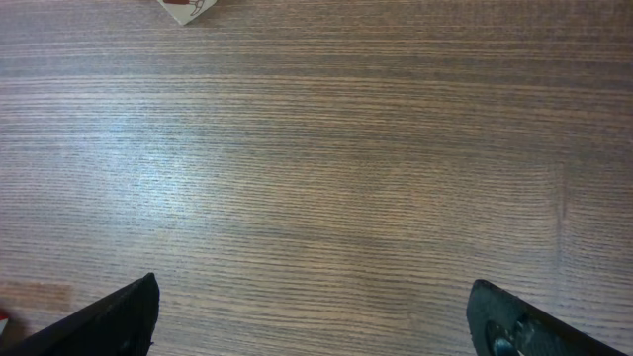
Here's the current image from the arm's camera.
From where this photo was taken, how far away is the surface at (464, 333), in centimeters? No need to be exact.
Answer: approx. 17cm
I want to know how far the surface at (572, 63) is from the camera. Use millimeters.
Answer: approx. 182mm
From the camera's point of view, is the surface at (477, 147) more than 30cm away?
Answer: nope
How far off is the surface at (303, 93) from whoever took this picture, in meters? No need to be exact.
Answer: approx. 0.20m
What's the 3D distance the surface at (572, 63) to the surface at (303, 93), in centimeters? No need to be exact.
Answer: approx. 16cm
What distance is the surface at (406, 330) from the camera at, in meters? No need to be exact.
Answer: approx. 0.18m
